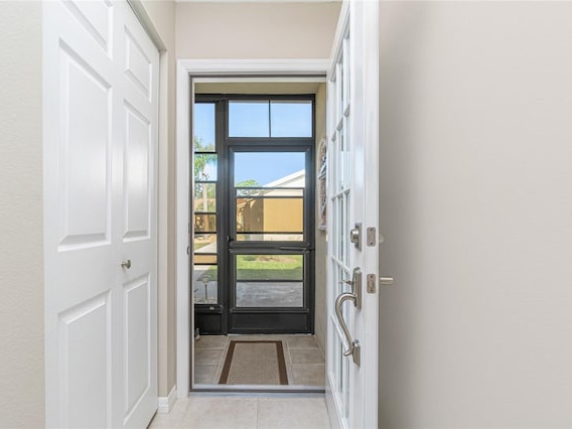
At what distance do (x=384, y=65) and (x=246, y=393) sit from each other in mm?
2019

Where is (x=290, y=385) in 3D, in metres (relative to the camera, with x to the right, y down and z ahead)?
(0.03, 1.15, 2.21)

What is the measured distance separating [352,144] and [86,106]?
0.91 meters

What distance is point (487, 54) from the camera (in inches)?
25.4

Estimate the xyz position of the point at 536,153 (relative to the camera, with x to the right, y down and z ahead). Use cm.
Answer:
(40, -10, 53)

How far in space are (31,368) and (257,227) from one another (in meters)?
2.55

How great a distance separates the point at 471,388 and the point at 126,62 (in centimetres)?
167

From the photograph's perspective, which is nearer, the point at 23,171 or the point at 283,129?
the point at 23,171

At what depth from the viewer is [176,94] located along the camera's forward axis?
6.61 feet

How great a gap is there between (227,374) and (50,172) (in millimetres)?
1971

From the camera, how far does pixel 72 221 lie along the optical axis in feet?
3.39

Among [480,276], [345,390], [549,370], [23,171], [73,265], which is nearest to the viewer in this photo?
[549,370]

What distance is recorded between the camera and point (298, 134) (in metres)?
3.31

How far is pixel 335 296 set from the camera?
168 centimetres

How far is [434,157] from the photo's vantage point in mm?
869

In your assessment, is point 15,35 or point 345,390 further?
point 345,390

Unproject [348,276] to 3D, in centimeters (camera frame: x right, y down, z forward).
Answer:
(24, 24, 125)

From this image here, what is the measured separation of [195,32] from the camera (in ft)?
6.63

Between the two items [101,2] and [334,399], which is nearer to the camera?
[101,2]

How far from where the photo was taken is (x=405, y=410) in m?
1.06

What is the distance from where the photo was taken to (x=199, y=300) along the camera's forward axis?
332cm

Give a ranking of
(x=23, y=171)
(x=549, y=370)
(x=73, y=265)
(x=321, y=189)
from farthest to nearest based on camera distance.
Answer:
(x=321, y=189), (x=73, y=265), (x=23, y=171), (x=549, y=370)

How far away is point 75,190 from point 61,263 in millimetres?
235
